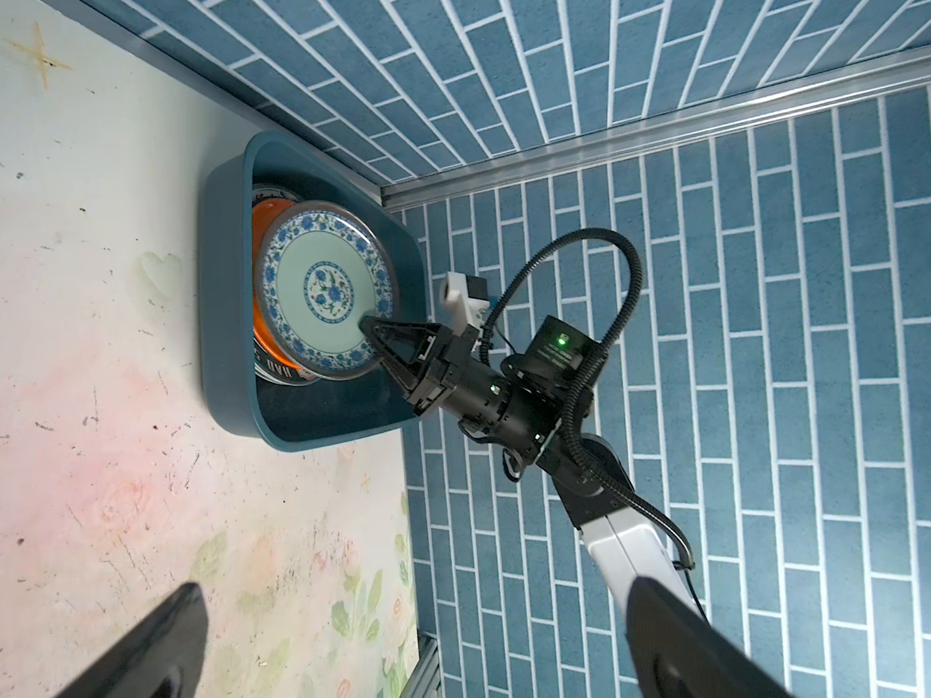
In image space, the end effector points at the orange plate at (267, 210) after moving up.
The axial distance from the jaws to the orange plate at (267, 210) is thirty-two centimetres.
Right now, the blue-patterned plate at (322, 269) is thirty-five centimetres from the gripper tips.
